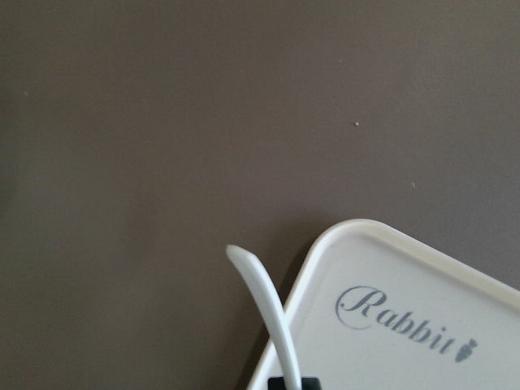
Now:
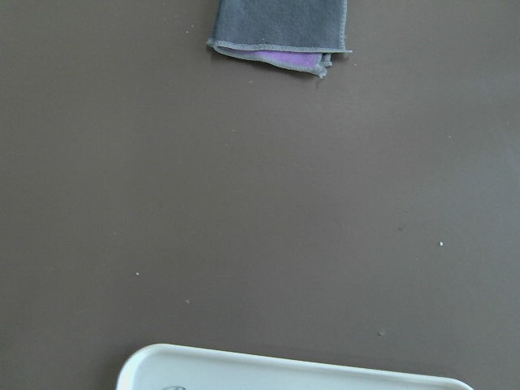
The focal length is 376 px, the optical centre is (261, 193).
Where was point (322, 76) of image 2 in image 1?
out of view
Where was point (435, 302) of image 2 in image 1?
out of view
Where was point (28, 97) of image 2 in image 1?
out of view
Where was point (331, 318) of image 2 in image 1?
out of view
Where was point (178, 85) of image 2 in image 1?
out of view
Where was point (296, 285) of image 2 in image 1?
out of view
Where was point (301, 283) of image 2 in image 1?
out of view
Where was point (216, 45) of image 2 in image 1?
out of view
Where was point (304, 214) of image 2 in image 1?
out of view
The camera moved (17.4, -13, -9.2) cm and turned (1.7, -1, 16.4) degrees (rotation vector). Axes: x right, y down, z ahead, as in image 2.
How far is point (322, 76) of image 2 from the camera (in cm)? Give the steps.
In image 1: out of view, so can't triangulate
Depth ≈ 36.9 cm
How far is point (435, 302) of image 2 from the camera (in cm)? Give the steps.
In image 1: out of view, so can't triangulate
Depth ≈ 33.3 cm
